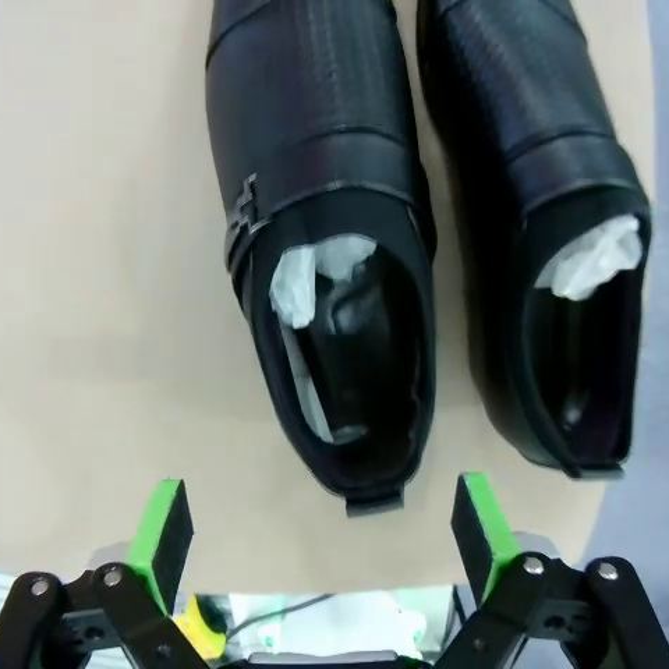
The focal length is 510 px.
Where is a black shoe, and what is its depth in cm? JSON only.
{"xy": [310, 114], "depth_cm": 16.2}
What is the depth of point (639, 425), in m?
1.278
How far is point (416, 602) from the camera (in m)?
0.493
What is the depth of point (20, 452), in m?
0.296
